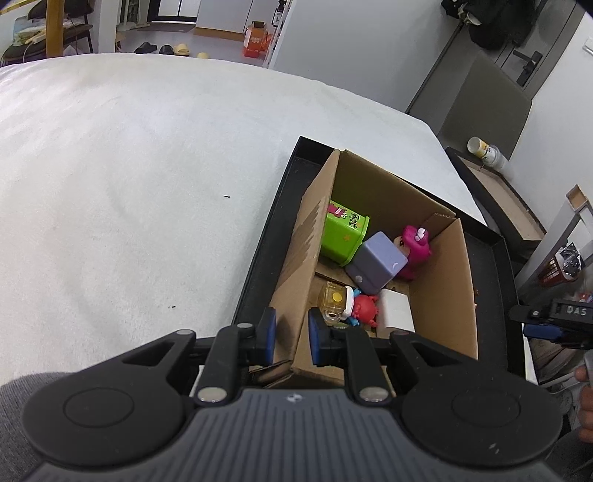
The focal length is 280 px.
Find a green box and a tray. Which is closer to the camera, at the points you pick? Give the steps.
Green box: at (344, 230), depth ≈ 24.2 cm
Tray: at (499, 335), depth ≈ 31.7 cm
Depths: 24.2 < 31.7
Closer to the camera: green box
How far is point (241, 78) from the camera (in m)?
0.507
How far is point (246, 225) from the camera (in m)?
0.283
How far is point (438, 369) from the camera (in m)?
0.064
